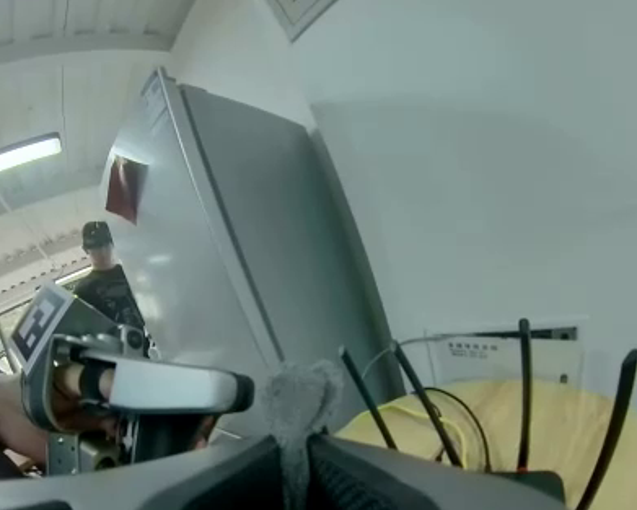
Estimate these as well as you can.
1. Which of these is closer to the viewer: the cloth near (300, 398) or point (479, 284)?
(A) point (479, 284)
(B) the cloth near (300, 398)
(B)
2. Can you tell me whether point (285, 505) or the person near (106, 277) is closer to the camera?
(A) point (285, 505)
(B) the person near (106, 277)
(A)
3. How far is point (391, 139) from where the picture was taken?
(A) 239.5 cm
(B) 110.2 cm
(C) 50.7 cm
(C)
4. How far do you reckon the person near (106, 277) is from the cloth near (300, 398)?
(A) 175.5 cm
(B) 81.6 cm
(A)
